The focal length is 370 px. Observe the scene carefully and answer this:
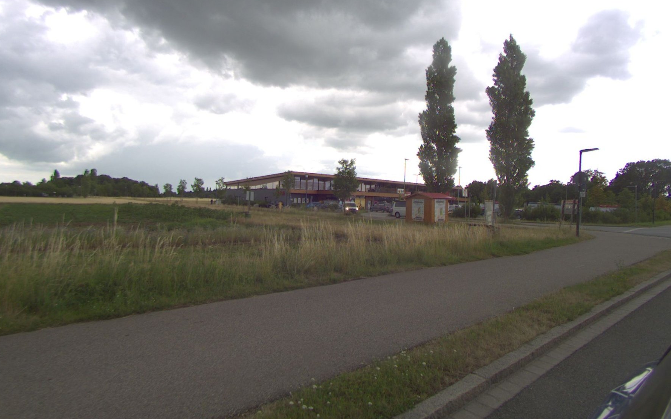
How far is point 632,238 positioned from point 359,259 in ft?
52.9

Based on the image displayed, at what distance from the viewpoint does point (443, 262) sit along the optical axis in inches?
379

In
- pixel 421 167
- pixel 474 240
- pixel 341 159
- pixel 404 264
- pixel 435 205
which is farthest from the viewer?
pixel 341 159

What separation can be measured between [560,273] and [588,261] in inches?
115

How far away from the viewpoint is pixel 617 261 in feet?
33.3

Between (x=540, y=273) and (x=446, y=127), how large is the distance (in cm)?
3050

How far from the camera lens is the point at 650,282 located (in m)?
7.07

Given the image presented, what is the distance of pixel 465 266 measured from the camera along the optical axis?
363 inches

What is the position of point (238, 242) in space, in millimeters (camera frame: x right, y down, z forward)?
(-4120, 1356, 15873)

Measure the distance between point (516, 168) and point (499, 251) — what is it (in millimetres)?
21761

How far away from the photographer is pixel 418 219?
29.8m

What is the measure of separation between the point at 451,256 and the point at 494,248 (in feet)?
7.71

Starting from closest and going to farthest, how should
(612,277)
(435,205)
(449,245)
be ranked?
1. (612,277)
2. (449,245)
3. (435,205)

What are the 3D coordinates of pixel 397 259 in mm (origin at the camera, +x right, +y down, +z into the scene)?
(1503, 1157, 9161)

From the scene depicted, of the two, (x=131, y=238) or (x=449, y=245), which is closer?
(x=449, y=245)

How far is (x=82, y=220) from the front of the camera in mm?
26852

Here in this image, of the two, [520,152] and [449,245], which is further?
[520,152]

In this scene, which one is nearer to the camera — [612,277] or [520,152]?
[612,277]

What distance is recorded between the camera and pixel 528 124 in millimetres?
30494

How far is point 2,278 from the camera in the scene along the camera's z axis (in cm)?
479

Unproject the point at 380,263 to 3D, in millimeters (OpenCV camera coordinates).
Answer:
(1059, 1214, 8830)

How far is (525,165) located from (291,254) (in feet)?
92.7

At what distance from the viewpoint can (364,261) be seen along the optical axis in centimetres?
857
